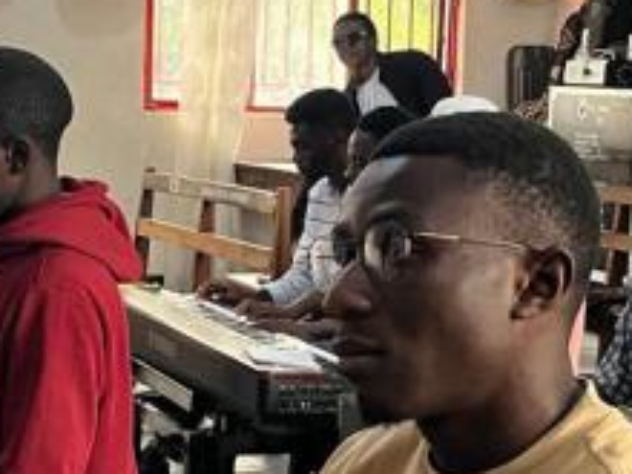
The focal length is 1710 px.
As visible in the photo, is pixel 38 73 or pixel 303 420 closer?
pixel 38 73

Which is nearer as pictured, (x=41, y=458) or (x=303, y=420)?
(x=41, y=458)

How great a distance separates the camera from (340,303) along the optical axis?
4.58ft

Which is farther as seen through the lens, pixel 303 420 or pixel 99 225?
pixel 303 420

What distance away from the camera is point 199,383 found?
4.68m

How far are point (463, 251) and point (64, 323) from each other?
121 cm

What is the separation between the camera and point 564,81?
971cm

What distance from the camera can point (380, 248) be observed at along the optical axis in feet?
4.56

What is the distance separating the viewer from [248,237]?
33.8 ft

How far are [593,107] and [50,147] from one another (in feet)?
23.1

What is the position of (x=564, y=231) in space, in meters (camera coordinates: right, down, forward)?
(0.20, 0.00, 1.40)

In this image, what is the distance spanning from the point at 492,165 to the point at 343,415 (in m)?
2.95

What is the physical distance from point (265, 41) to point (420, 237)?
948 centimetres

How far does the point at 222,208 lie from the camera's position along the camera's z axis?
1047 centimetres

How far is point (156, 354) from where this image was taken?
505cm

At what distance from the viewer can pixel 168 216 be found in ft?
34.9

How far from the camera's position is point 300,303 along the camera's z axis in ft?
17.3

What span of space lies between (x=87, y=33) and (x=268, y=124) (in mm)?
1332

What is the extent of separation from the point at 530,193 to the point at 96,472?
135 centimetres

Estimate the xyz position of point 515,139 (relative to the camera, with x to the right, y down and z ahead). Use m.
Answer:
(0.17, -0.08, 1.42)

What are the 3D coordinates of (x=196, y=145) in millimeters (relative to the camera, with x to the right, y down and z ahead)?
(-713, -548, 10182)
